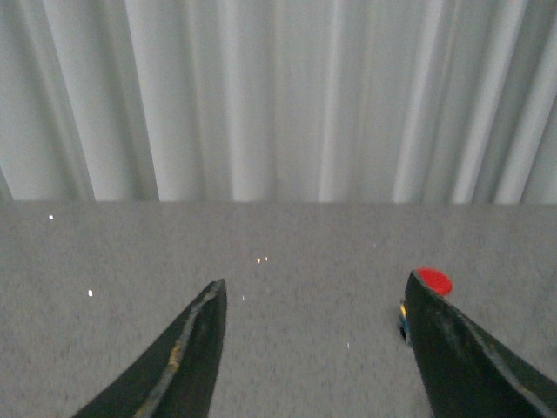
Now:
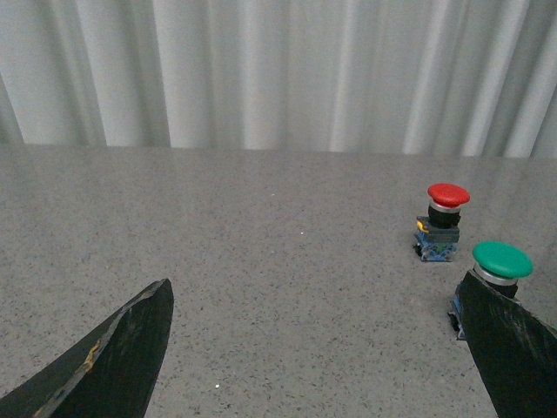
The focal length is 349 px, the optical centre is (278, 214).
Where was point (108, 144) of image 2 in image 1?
[96, 199]
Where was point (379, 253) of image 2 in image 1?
[364, 336]
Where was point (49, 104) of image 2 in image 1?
[36, 161]
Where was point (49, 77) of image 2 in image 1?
[36, 136]
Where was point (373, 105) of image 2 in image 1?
[361, 156]
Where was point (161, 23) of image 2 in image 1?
[145, 85]
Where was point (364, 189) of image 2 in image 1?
[351, 250]
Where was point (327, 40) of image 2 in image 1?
[312, 96]
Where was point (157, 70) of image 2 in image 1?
[143, 127]
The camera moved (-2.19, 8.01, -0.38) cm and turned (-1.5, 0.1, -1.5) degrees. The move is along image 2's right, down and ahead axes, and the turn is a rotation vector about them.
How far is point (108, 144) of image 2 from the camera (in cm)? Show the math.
In image 1: (96, 199)
Lens distortion: small
Corrected for the turn = (96, 199) rotated by (1.5, -0.1, 1.5) degrees = (95, 185)
Disparity in y = 185 - 144 = 41 px
Pixels from centre = 185 - 214 = -29 px
Depth = (focal length * move down - pixels from centre * move ahead) / disparity = (349 * 8.01 - (-29) * (-0.38)) / 41 = (2795.49 - 11.02) / 41 = 2784.47 / 41 = 67.9 cm
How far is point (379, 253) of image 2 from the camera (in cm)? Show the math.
In image 1: (364, 336)
Lens distortion: small
Corrected for the turn = (364, 336) rotated by (1.5, -0.1, 1.5) degrees = (360, 328)
Disparity in y = 328 - 253 = 75 px
Pixels from centre = 328 - 214 = 114 px
Depth = (focal length * move down - pixels from centre * move ahead) / disparity = (349 * 8.01 - 114 * (-0.38)) / 75 = (2795.49 - (-43.32)) / 75 = 2838.81 / 75 = 37.9 cm
